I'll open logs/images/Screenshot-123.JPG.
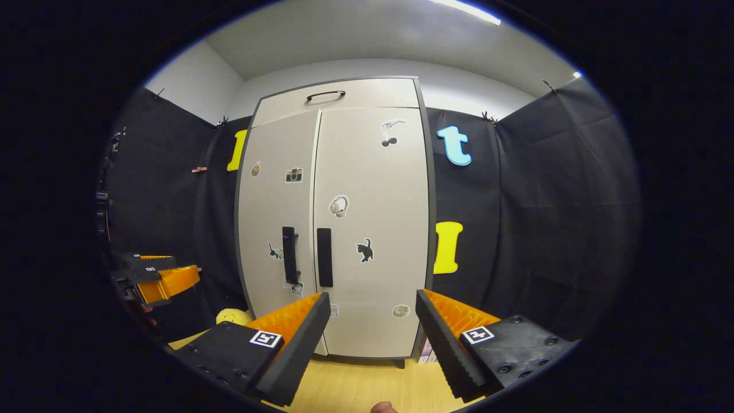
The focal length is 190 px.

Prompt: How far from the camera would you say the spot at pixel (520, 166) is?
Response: 74.9 centimetres

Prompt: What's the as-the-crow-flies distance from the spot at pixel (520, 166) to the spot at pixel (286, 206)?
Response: 114.8 centimetres

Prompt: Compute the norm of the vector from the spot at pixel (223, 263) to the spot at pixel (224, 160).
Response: 76.1 centimetres

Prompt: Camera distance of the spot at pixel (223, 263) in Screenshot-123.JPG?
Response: 86.4 centimetres

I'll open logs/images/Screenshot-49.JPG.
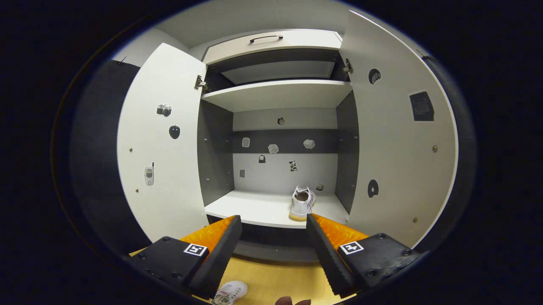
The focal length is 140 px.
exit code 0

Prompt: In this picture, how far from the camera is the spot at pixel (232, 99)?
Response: 44.7 centimetres

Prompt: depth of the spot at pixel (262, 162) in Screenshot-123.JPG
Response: 42.9 centimetres

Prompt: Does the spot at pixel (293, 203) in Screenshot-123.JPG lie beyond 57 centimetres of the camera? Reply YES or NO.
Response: NO

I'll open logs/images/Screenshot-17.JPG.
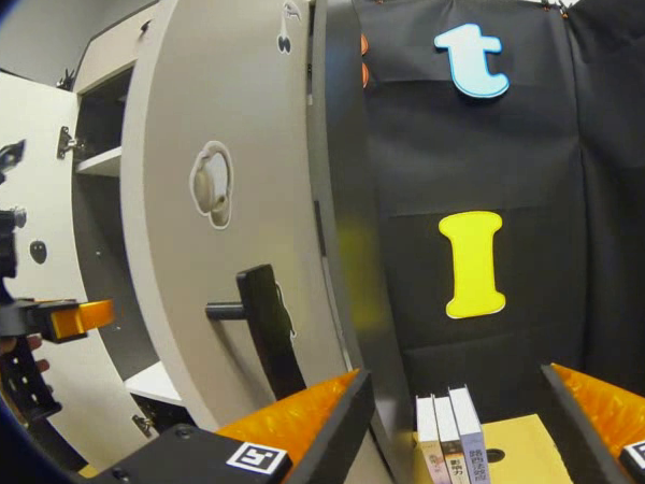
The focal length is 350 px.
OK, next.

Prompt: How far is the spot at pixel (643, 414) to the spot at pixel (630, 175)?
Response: 86.1 centimetres

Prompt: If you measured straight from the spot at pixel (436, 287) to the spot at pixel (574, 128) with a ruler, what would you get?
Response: 67.7 centimetres

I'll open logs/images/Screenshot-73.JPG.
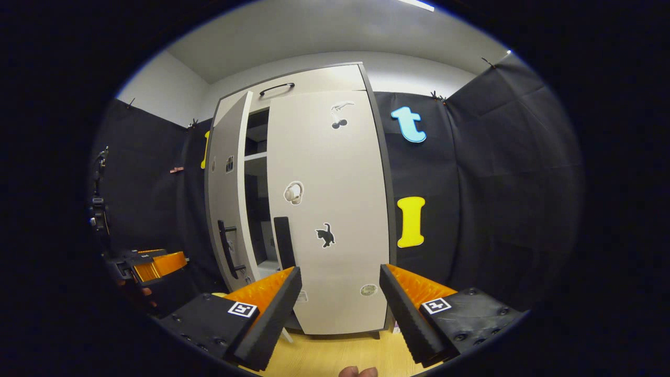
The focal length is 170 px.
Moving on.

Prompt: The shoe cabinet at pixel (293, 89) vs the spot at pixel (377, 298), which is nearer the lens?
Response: the spot at pixel (377, 298)

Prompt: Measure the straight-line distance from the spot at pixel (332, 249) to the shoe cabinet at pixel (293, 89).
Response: 51.1 centimetres

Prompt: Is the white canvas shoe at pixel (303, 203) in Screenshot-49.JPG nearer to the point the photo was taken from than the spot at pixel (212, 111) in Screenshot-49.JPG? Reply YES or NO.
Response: YES

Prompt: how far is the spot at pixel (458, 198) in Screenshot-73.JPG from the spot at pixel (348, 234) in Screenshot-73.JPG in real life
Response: 90.8 centimetres

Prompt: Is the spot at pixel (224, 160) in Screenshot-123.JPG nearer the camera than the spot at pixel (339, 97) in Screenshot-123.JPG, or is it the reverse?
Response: the spot at pixel (339, 97) in Screenshot-123.JPG

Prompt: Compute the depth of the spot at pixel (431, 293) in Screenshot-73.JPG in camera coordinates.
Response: 7.6 centimetres

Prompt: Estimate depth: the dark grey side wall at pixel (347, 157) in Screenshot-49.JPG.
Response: 42.0 centimetres

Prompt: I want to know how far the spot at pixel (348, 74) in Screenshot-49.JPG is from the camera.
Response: 27.6 centimetres

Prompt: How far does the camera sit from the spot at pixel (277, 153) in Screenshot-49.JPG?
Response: 62.2 centimetres

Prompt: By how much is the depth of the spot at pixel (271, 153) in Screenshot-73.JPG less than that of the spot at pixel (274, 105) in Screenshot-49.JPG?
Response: 16.4 centimetres

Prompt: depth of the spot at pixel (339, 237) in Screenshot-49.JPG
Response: 8.2 centimetres

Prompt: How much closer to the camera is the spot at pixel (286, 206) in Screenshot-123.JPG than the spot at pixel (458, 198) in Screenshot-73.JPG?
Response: 45.3 centimetres

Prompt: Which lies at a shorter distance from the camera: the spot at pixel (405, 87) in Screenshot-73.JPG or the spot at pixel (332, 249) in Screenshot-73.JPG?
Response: the spot at pixel (332, 249) in Screenshot-73.JPG

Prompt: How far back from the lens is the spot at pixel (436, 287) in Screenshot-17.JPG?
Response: 89.8 centimetres

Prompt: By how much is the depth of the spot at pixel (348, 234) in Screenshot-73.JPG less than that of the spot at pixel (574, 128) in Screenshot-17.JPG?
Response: 38.7 centimetres

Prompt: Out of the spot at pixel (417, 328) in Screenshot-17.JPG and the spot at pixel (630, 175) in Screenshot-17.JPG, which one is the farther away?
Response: the spot at pixel (417, 328) in Screenshot-17.JPG

